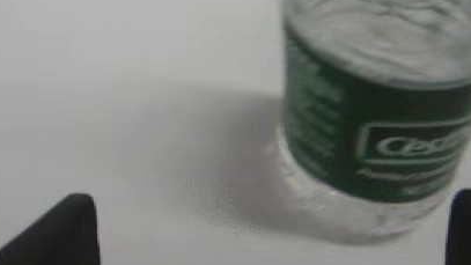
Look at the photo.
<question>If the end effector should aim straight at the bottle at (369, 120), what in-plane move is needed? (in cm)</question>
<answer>That's 2.5cm to the right and 1.0cm up.</answer>
